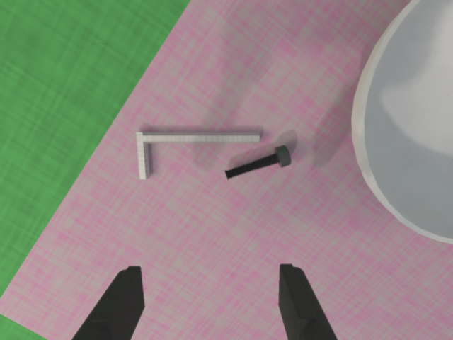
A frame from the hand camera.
| the bolt side-to-side offset from the jaws | right 4.4 centimeters |
| lateral and vertical TCP move to the hex key | left 2.0 centimeters, up 7.2 centimeters |
| the bolt up/down offset (gripper frame) | up 6.0 centimeters |
